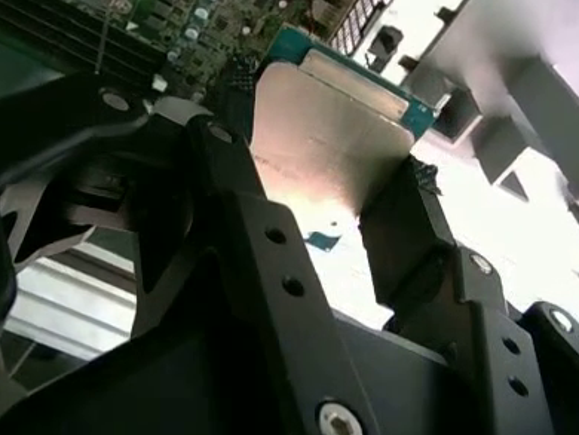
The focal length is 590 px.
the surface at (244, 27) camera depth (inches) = 14.3
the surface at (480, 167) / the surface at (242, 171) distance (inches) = 14.9
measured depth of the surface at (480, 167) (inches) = 17.6
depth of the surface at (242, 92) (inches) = 5.2
